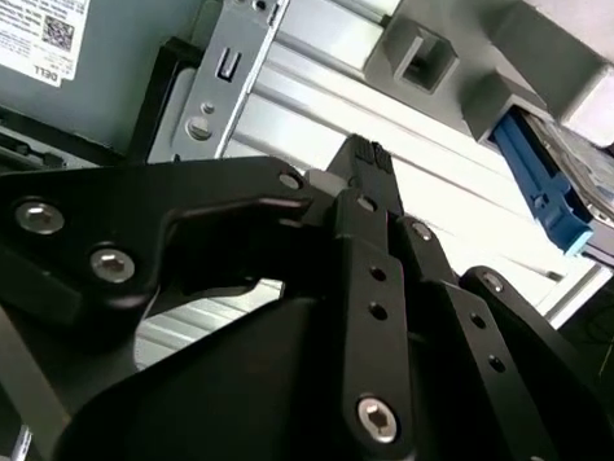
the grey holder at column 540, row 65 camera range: 24.3 cm
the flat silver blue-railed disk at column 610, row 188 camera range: 26.1 cm
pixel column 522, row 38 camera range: 28.0 cm
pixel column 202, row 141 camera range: 18.8 cm
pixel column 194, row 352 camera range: 7.3 cm
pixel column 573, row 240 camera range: 21.3 cm
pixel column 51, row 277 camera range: 6.8 cm
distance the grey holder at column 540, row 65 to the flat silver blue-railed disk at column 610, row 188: 7.7 cm
